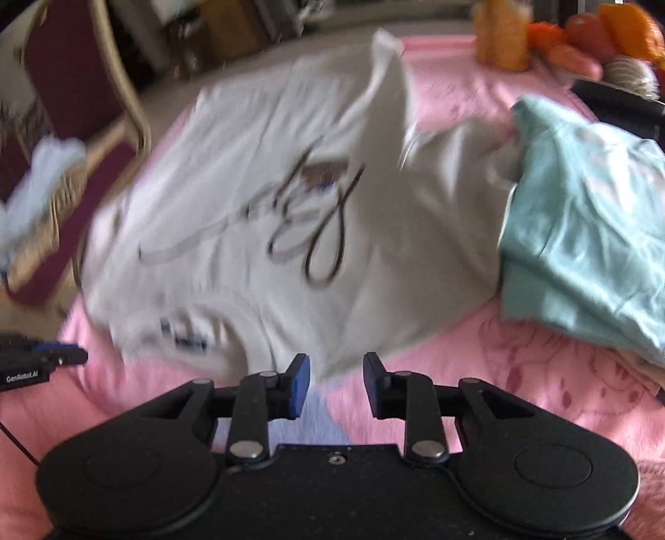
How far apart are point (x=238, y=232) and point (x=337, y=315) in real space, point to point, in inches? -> 4.9 in or so.
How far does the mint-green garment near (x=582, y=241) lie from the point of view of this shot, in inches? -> 5.7 in, roughly.
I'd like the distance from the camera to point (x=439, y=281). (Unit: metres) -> About 0.186 m from the camera.
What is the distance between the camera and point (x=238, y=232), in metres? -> I'd say 0.257 m.
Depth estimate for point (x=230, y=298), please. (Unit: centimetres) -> Looks like 22.3 cm.
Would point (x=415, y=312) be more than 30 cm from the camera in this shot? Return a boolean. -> false
